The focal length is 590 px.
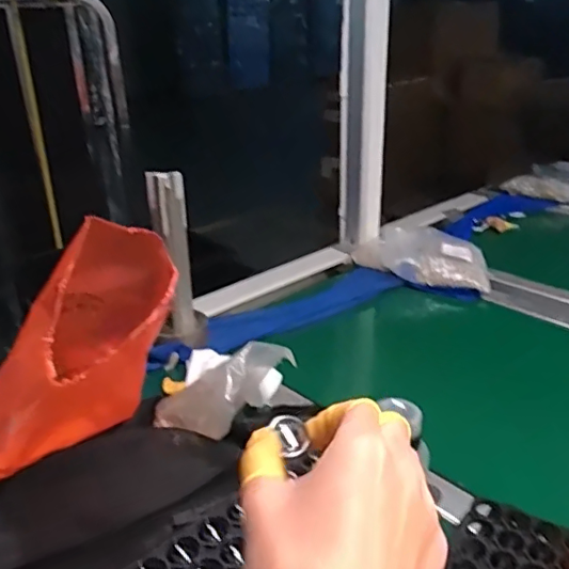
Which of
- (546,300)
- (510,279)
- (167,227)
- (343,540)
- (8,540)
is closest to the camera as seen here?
(343,540)

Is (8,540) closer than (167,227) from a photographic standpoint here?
Yes

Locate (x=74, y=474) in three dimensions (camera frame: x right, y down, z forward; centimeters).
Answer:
(-20.3, 18.4, 57.4)

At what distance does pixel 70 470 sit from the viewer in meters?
0.576

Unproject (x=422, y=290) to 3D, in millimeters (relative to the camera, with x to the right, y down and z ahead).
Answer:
(235, 11, 1016)

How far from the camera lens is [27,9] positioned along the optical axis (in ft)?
5.368

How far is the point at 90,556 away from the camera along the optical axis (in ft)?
1.650

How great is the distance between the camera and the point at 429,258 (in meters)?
1.005

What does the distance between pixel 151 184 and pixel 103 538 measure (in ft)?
1.389

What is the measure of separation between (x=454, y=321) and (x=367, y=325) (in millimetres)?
148

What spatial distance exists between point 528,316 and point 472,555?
582 mm

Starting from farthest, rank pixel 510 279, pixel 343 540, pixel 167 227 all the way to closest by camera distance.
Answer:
pixel 510 279 > pixel 167 227 > pixel 343 540

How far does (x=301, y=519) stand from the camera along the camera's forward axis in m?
0.243

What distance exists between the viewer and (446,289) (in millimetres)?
1007

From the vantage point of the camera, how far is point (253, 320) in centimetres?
91.4

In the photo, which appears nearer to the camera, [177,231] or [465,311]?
[177,231]

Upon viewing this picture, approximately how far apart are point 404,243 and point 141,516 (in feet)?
2.380

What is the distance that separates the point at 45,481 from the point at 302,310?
1.557ft

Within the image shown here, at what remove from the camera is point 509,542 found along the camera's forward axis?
48.0 centimetres

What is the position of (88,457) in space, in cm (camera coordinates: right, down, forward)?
(-19.4, 17.1, 58.6)

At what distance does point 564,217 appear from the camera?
4.429 feet

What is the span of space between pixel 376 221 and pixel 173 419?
66.8 centimetres
